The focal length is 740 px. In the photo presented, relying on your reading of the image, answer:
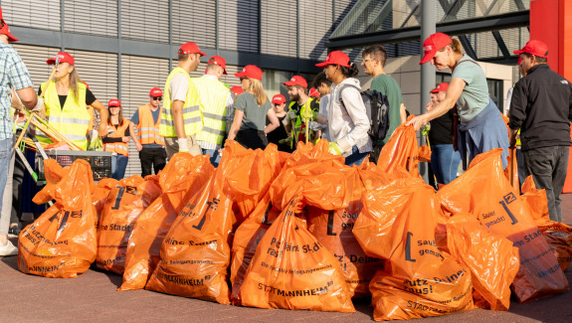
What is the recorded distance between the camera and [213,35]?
55.8ft

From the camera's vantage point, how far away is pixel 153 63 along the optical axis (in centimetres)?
1612

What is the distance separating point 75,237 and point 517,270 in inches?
125

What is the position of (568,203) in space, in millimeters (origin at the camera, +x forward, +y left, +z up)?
(11640, -4453, -659)

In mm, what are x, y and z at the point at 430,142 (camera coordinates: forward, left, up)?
(8674, -1691, 222)

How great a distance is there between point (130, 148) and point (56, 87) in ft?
27.7

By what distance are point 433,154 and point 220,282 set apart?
4.67m

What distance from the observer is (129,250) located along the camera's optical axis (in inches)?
206

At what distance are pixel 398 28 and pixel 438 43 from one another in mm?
10520

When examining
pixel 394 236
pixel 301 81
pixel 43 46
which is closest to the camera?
pixel 394 236

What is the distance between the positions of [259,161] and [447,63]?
184 cm

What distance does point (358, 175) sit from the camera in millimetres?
4648

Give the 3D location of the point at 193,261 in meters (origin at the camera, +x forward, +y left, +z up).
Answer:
(4.71, 0.59, -0.64)

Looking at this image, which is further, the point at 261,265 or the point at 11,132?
the point at 11,132

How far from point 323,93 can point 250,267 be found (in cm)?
471

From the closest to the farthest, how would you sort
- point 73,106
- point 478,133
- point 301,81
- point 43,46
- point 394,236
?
point 394,236 < point 478,133 < point 73,106 < point 301,81 < point 43,46

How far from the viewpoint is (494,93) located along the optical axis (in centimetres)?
1726

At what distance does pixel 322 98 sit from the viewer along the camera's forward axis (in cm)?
716

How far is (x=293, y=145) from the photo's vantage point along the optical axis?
34.2 ft

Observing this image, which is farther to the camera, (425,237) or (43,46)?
(43,46)

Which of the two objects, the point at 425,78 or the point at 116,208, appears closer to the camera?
the point at 116,208

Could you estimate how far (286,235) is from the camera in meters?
4.38

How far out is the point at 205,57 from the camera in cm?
1658
